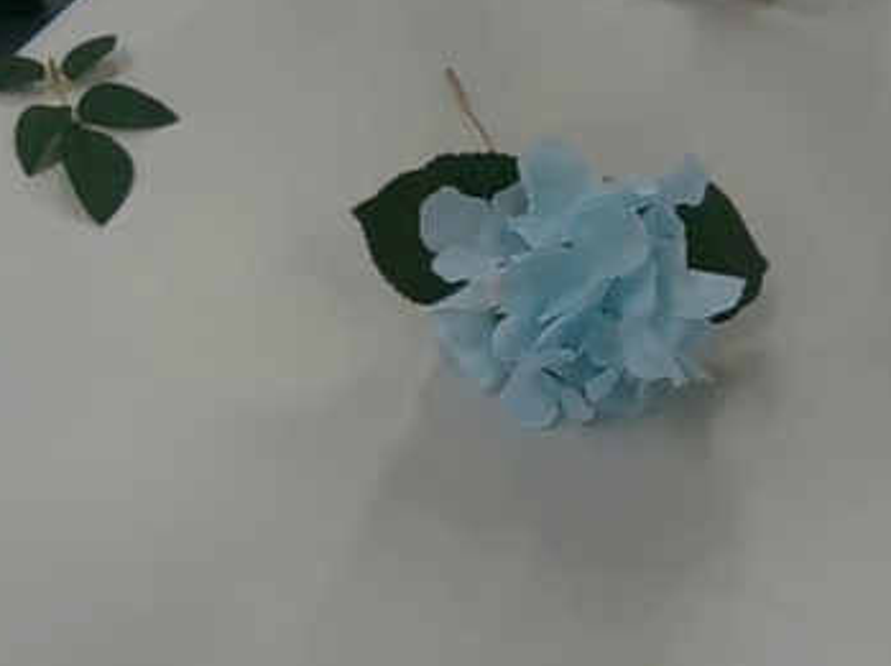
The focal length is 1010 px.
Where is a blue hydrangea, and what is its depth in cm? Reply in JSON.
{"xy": [560, 292], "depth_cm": 42.9}
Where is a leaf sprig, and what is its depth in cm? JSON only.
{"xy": [75, 121], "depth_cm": 59.0}
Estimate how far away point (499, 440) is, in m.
0.489
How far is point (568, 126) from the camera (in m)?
0.642
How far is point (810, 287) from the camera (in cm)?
57.6
